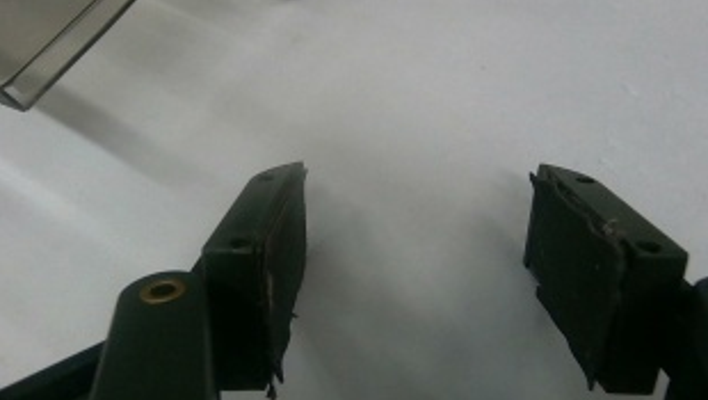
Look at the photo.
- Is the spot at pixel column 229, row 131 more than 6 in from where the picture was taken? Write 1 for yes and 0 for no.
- 0
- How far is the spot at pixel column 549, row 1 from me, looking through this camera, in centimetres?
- Roughly 14.6 cm.
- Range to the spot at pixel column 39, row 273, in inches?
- Roughly 4.3 in.
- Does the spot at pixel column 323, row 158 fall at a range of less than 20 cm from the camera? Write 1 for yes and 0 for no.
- 1
